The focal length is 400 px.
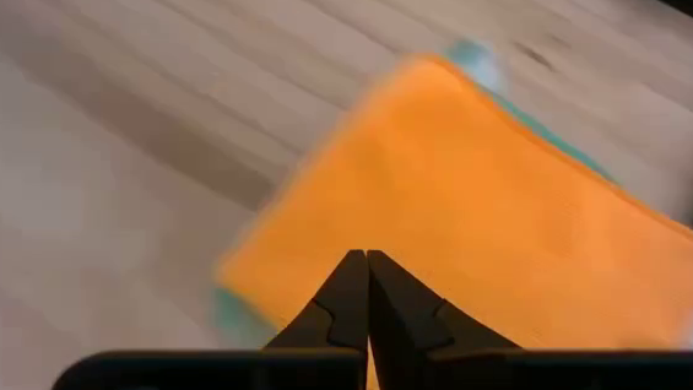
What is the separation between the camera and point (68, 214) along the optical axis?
0.23 m

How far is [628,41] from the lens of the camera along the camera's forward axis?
0.888ft

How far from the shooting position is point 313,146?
24.7cm

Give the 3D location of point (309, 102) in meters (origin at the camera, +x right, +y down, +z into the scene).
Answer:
(-0.023, -0.059, 0.253)

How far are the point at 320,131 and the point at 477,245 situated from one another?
0.11 m

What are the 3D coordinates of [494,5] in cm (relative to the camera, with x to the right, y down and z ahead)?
(10.0, -12.8, 27.1)

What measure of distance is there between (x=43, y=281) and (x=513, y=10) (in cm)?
34.2

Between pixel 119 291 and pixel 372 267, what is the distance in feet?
0.64

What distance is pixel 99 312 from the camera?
0.22m

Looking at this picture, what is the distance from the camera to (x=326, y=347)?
0.06 metres

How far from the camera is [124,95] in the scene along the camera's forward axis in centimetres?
25.1

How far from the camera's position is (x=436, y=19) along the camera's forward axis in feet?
0.88

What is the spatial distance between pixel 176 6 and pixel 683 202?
1.146 ft

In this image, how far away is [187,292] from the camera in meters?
0.23

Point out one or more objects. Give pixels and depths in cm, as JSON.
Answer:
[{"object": "orange towel", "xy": [471, 220], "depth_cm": 21.1}]
